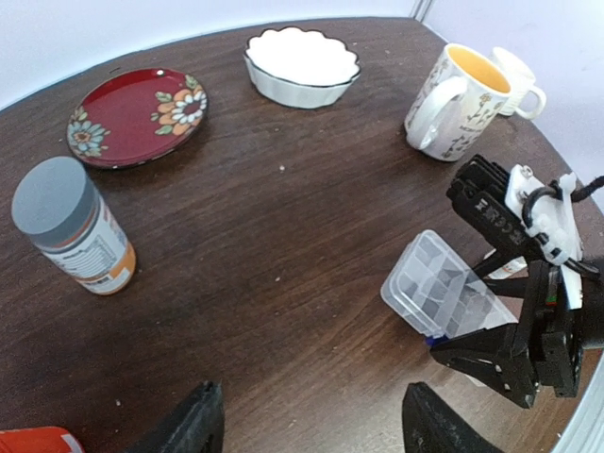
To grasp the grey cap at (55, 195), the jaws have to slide left.
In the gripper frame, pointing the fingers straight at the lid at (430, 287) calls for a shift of 8 centimeters right and 3 centimeters down.
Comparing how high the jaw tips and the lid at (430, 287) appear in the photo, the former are lower.
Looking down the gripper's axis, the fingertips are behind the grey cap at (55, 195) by 7 centimeters.
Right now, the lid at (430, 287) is 14 centimeters from the gripper tips.
